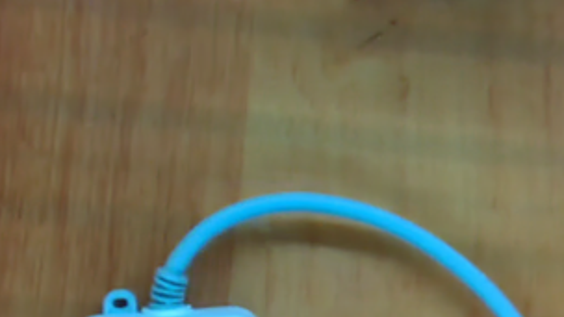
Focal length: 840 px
Question: Any idea how far the point at (346, 13) is from the point at (505, 15)? [centimeters] Leave out the unit.
Answer: 6.1

Question: For this image, is the point at (23, 73) less than 20 cm away from the camera?
Answer: no

Question: Please tell me the depth of the point at (230, 202) as seen from the camera. [centimeters] Leave out the unit.
Answer: 32.3

Question: What distance separates the point at (132, 290) from the camera? [centimeters] Leave out the unit.
Answer: 31.9

Question: Estimate how far from the lens the point at (438, 26) is. [centimeters] Leave out the unit.
Answer: 33.1

Question: How far from the camera would you say the point at (346, 13) is? [centimeters] Leave out the unit.
Answer: 32.9

Question: Based on this photo, what's the distance between the point at (132, 290) and the point at (230, 202)? [centimeters] Leave out the unit.
Answer: 5.1

